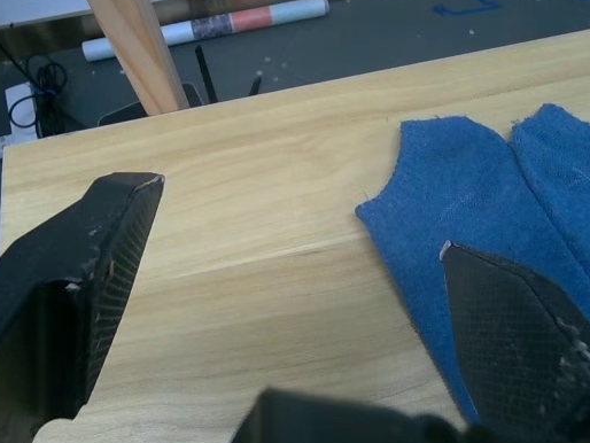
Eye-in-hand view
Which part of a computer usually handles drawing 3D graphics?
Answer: The graphics card (GPU)
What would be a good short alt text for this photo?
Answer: Black gripper above blue fabric on wood
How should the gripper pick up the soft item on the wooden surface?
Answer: Pinch a raised fold or an edge of the fabric gently, then lift it slowly.
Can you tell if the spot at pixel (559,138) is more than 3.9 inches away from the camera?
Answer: Yes
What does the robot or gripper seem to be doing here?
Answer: Handling fabric on a table
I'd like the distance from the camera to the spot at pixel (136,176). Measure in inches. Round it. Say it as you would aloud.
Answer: Three inches
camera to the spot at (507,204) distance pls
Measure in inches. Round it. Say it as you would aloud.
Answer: Nine inches
